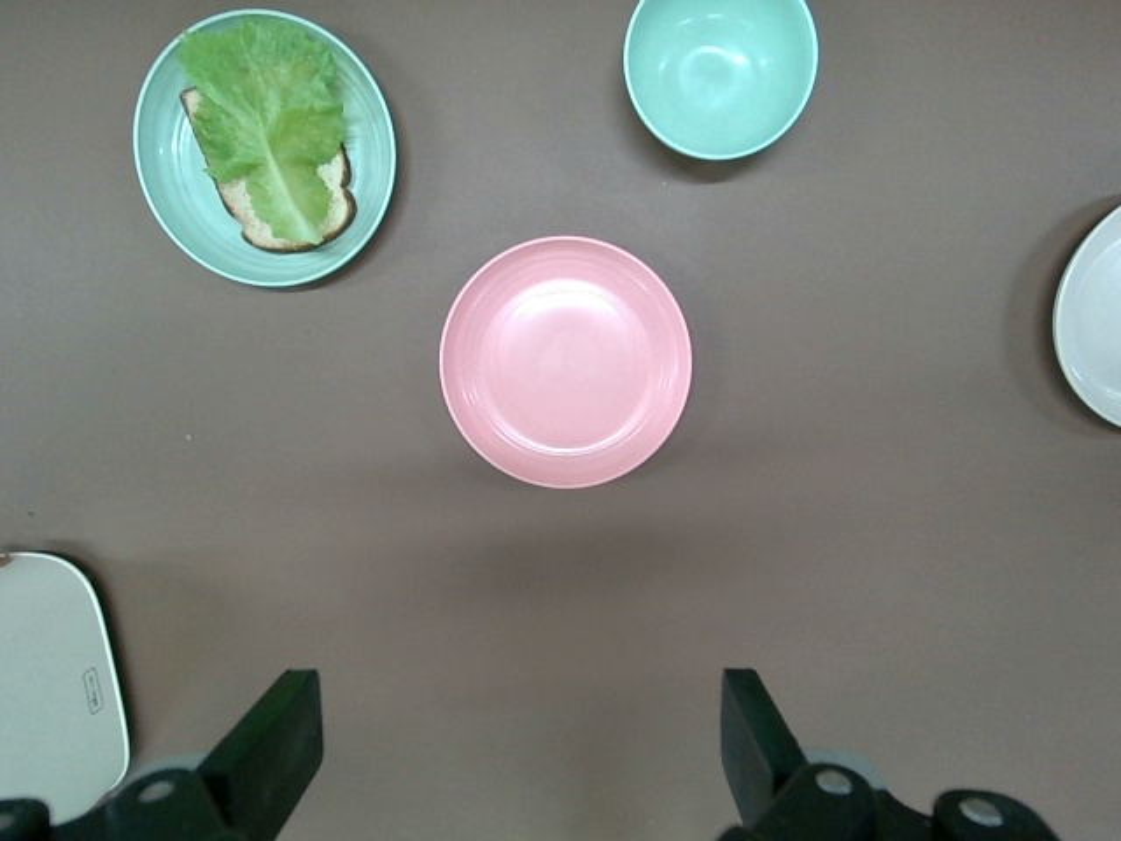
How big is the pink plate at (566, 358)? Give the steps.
Real size: about 19.7 cm
Edge pixels: (565, 237), (565, 487)
Size in pixels = 487 - 237 = 250 px
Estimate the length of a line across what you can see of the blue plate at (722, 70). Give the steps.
Real size: about 13.2 cm
Edge pixels: (626, 79), (813, 79)
Size in pixels = 813 - 626 = 187 px
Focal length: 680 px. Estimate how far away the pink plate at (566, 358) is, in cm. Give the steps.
Distance = focal length * real size / size in pixels = 680 * 19.7 / 250 = 53.6 cm
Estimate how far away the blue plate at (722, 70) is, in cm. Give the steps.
Distance = focal length * real size / size in pixels = 680 * 13.2 / 187 = 48.0 cm
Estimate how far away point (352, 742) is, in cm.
61.6
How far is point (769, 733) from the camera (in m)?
0.120
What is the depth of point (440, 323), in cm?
55.3
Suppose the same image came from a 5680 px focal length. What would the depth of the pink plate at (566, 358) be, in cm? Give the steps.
Distance = focal length * real size / size in pixels = 5680 * 19.7 / 250 = 447.6 cm
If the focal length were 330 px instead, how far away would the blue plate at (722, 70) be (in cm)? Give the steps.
Distance = focal length * real size / size in pixels = 330 * 13.2 / 187 = 23.3 cm
